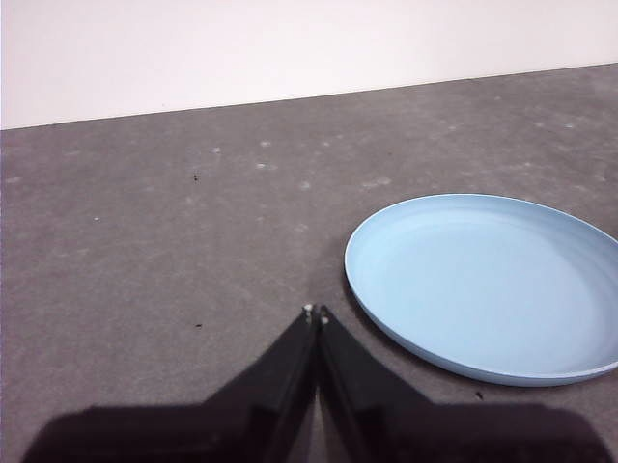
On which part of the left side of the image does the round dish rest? It is on the right side, not the left.
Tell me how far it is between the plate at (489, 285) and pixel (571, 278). ~0.059 m
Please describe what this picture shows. The image shows an empty light blue plate resting on a dark, speckled grey-brown surface before a pale background, with the dark fingers of a gripper visible at the bottom edge.
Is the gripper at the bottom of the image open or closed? It appears closed.
